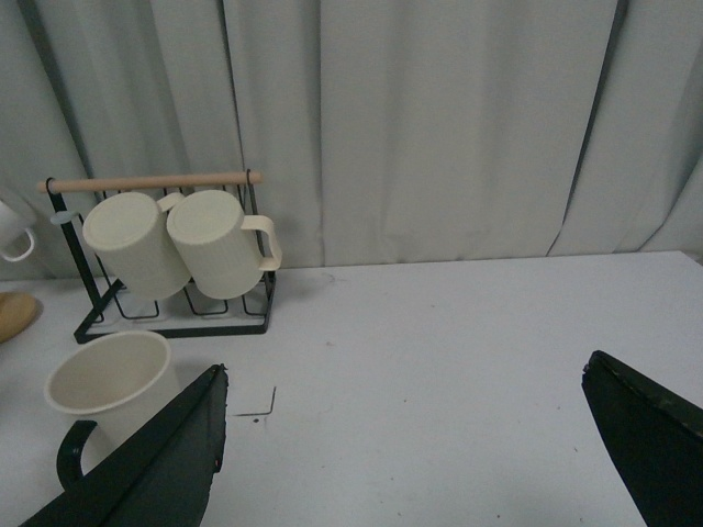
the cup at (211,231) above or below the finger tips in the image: above
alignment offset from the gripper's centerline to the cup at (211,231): left: 14.4 cm, then down: 10.9 cm
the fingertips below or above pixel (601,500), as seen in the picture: above
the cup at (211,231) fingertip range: 35.5 cm
